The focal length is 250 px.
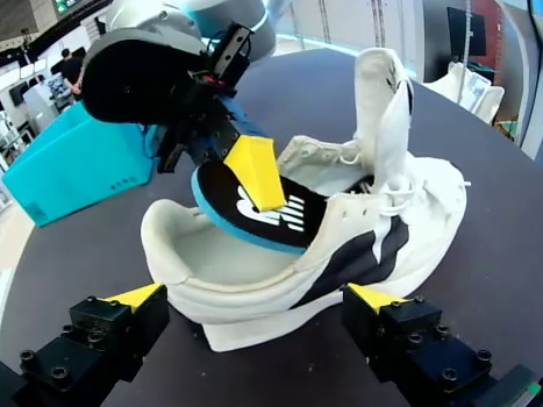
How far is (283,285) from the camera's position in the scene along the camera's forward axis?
0.415ft

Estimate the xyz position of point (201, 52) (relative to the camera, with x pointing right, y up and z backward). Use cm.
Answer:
(-4.9, 10.9, -14.9)

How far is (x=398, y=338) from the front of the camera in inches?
2.41

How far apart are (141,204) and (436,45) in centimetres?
216.5

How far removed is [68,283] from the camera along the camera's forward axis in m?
0.237

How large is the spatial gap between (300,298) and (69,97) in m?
7.566

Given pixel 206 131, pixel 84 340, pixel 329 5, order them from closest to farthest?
pixel 84 340, pixel 206 131, pixel 329 5

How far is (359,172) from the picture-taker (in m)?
0.172

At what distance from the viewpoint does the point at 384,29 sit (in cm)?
271.2

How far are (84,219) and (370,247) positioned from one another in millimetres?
422

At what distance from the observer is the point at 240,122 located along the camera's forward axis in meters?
0.133

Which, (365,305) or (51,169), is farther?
(51,169)

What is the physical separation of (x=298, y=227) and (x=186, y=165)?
0.974ft

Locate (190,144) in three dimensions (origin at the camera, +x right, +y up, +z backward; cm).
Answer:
(-6.0, 4.4, -17.3)

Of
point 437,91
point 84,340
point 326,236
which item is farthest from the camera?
point 437,91

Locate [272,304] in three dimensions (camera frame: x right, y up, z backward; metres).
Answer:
(0.001, -0.057, -0.133)

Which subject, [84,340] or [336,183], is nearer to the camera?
[84,340]

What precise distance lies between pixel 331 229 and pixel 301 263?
2.3cm

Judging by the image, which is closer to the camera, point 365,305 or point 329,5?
point 365,305

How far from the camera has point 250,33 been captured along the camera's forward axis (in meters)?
0.133

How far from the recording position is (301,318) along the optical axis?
0.574 feet

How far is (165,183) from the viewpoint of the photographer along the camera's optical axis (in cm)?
35.5

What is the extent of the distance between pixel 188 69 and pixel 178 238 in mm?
115
